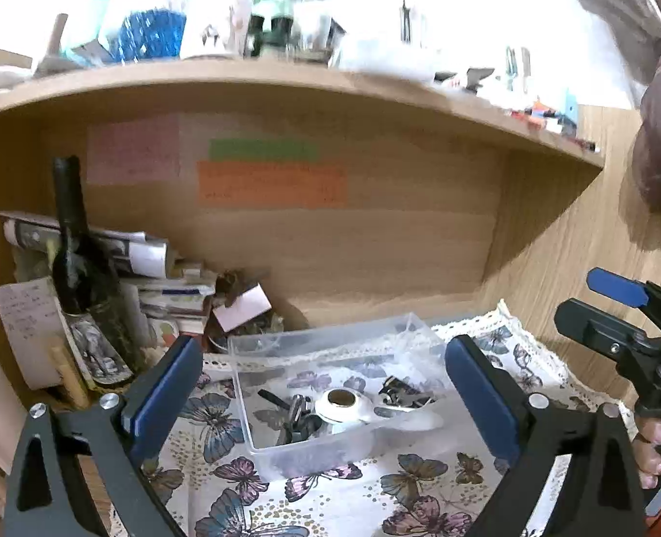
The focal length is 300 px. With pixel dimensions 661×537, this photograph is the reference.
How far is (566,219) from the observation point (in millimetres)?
359

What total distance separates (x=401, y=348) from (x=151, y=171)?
444mm

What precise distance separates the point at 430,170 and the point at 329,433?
0.40m

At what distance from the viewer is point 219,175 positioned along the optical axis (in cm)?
36.7

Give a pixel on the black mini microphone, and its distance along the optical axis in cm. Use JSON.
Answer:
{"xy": [298, 425], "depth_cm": 28.1}

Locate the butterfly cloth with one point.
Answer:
(324,517)

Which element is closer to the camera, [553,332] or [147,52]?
[147,52]

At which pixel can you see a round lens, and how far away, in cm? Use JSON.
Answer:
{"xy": [349, 408], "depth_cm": 29.6}

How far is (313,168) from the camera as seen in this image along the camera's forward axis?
0.40 m

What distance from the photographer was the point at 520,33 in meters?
0.37

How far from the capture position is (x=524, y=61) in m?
0.33

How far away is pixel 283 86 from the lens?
0.17 m

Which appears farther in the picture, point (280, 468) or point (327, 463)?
point (327, 463)

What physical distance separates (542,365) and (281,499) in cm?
44.6

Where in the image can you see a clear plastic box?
[271,454]

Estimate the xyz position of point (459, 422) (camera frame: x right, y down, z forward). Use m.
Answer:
(0.162, 0.194, 0.314)

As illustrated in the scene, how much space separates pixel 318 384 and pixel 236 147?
331 mm

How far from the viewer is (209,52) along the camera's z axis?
157 millimetres

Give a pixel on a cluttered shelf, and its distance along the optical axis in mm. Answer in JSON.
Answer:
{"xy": [276, 81], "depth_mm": 156}

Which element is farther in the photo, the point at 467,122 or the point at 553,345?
the point at 553,345

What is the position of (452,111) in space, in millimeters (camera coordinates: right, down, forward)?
(94, -119, 192)

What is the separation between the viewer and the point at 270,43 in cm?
19.1

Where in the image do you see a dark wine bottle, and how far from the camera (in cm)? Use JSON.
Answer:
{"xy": [82, 280], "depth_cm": 19.6}
